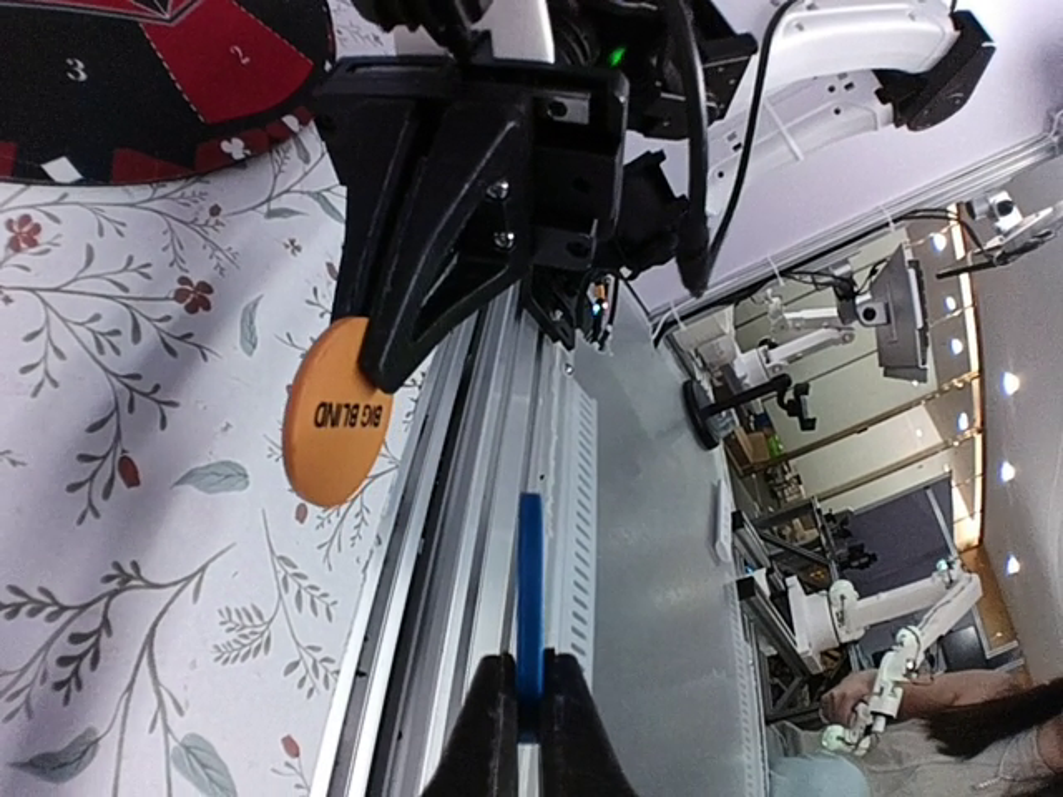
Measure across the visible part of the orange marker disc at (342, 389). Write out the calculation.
Actual size ≈ 4.6 cm
Edges: (316, 503), (360, 317)
Apparent size = √((360 − 316)² + (503 − 317)²) = 191 px
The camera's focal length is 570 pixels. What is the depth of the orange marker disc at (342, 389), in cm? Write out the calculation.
Depth = focal length × actual size / apparent size = 570 × 4.6 / 191 = 13.7 cm
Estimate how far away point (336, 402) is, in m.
0.128
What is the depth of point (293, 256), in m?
0.250
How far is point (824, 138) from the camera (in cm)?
36.3
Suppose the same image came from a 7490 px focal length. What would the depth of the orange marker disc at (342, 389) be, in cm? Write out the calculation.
Depth = focal length × actual size / apparent size = 7490 × 4.6 / 191 = 180.4 cm
